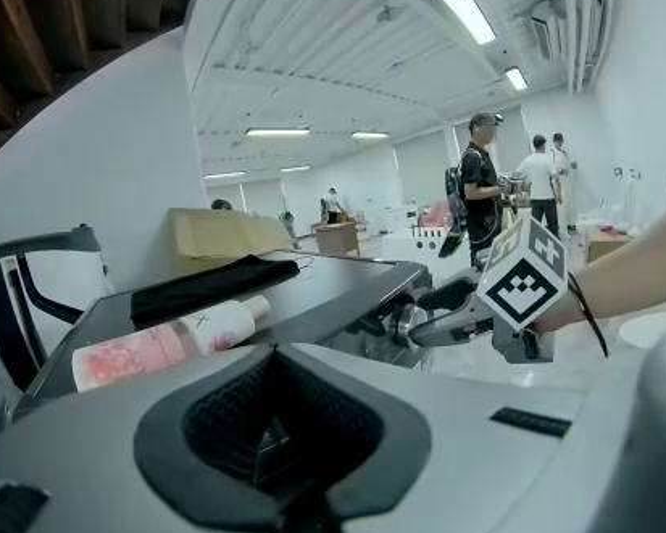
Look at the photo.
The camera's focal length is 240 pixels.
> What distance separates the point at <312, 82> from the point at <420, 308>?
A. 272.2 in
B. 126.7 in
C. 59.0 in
B.
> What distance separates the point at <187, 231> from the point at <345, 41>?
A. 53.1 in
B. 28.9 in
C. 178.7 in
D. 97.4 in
D.
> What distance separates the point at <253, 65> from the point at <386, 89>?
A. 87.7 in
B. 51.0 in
A.
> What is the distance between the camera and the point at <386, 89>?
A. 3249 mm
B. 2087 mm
A.
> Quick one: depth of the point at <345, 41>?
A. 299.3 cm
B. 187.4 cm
B.
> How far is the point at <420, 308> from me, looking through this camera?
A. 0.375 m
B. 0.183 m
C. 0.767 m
A.
